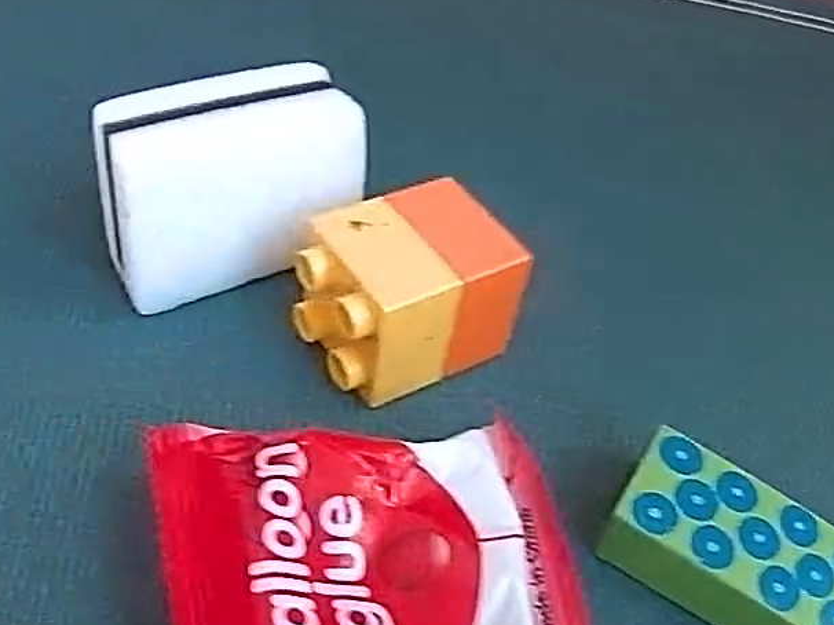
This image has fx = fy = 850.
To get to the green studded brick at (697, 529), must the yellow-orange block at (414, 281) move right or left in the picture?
right
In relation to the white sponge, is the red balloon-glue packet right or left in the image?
right
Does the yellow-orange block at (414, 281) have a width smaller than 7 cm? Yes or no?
yes
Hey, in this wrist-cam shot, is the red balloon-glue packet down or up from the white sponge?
down
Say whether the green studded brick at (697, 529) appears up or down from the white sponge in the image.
down
